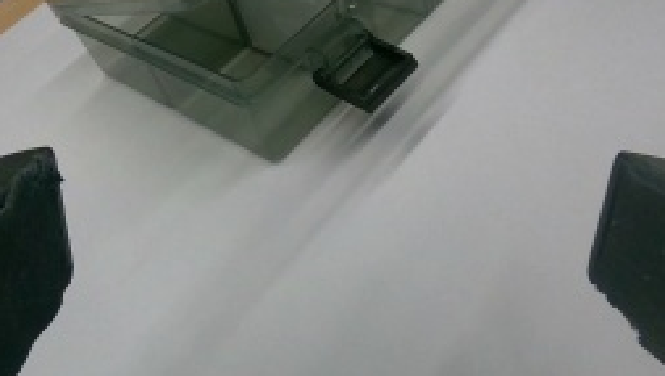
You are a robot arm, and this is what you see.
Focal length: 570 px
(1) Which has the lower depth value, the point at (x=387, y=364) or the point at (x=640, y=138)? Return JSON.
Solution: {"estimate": "point at (x=387, y=364)"}
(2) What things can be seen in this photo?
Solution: A see-through plastic box with a dark latch sits on a white surface, with two dark gripper fingers at the sides.
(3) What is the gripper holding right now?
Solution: Nothing
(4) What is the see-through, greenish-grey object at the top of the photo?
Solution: A plastic box
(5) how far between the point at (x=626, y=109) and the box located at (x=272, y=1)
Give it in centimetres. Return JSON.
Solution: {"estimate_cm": 13.1}
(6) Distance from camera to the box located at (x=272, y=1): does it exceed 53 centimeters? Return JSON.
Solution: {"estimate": false}
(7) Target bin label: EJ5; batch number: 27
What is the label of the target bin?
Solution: The target bin label is EJ5.
